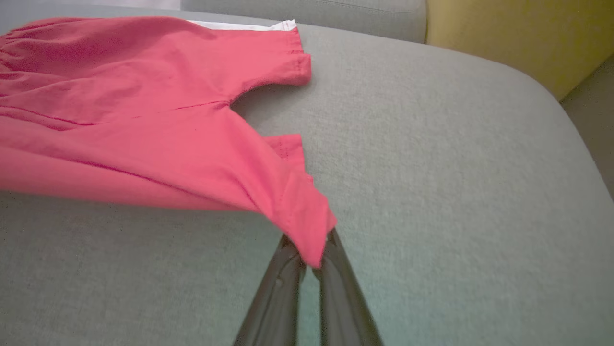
The camera is separated from the spot at (x=203, y=220) by 0.176 m.
Relative to the camera, the spot at (x=479, y=284) sits at a depth of 0.170 m.
The direct distance between the spot at (x=368, y=139) and the spot at (x=539, y=227) works out to 0.165 m.
The range from the camera to the spot at (x=432, y=224) is 0.187 m.
Relative to the camera, the spot at (x=128, y=249) sits at a depth of 0.166 m.
